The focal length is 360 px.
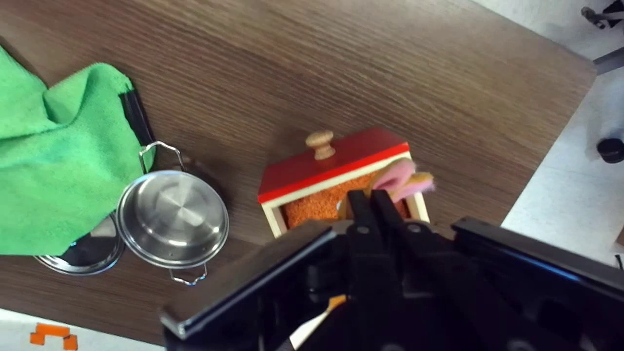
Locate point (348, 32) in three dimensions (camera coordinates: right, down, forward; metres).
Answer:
(0.031, -0.124, 0.308)

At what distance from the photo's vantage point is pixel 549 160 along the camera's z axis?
1.085m

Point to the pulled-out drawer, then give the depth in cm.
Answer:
(336, 165), 25.6 cm

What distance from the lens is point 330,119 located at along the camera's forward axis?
1.100 feet

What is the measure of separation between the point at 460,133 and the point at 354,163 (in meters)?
0.155

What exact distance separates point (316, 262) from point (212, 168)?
0.846 ft

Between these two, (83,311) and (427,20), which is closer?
(427,20)

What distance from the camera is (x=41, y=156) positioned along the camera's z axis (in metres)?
0.314

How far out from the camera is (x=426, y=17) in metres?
0.307

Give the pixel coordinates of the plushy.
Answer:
[398,176]

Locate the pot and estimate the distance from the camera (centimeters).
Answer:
[173, 220], 36.5 centimeters

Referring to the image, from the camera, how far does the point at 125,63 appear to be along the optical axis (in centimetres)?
30.8

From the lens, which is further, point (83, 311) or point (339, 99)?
point (83, 311)

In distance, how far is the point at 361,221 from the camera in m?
0.138

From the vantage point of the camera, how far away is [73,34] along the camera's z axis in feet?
0.977

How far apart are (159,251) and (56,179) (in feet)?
0.372

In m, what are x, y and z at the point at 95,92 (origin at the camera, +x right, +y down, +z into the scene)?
(-0.186, -0.072, 0.306)

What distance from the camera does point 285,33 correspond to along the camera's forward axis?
1.003 feet

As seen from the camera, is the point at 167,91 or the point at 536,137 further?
the point at 536,137

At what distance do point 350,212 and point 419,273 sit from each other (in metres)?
0.054
